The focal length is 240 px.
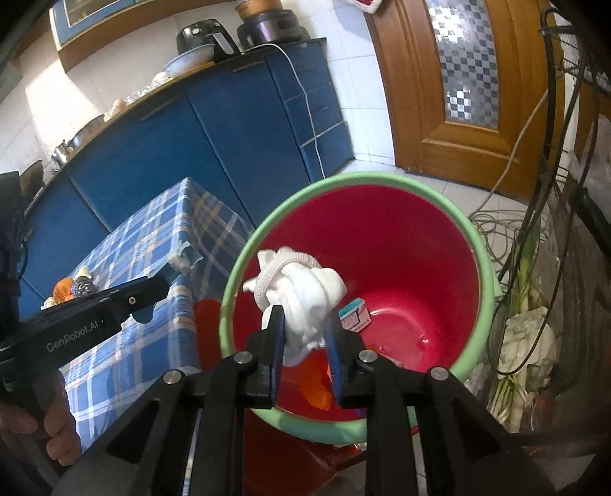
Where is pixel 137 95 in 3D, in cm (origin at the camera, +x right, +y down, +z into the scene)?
(-57.0, -54.2, 51.5)

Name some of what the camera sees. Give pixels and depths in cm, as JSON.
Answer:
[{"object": "cloth", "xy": [302, 289], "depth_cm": 12.2}]

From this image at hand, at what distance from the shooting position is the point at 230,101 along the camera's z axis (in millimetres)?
712

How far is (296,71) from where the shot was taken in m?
0.840

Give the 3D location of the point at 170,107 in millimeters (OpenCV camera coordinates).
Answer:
(-434, -477, 568)

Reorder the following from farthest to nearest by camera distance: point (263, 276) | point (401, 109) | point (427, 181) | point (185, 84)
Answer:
point (427, 181), point (401, 109), point (185, 84), point (263, 276)

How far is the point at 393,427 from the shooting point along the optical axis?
0.045 m

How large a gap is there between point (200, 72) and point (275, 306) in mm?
865

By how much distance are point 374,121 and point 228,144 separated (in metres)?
0.787

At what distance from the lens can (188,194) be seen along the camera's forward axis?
372mm

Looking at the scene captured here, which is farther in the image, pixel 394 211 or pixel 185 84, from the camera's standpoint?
pixel 185 84

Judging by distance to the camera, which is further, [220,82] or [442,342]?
[220,82]

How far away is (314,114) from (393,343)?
1076 mm

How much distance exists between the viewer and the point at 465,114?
68.7 cm

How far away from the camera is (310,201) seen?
266 mm

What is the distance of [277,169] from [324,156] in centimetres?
31.6

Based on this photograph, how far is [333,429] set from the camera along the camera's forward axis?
0.336ft

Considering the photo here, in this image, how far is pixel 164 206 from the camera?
1.202 ft
